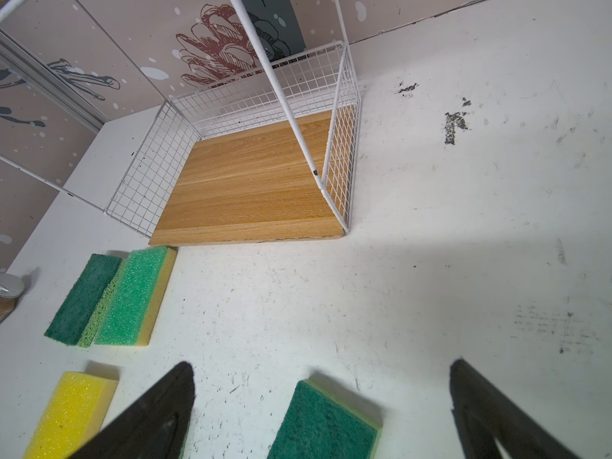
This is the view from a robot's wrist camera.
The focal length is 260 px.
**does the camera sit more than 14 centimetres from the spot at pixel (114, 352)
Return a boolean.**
True

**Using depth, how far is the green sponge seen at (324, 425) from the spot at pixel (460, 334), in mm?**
124 millimetres

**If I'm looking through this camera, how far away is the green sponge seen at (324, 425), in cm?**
19.7 centimetres

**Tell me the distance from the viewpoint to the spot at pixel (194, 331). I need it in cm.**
30.6 centimetres

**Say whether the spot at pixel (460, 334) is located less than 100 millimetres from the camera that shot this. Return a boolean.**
False

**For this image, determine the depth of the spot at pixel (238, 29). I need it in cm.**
49.9 centimetres

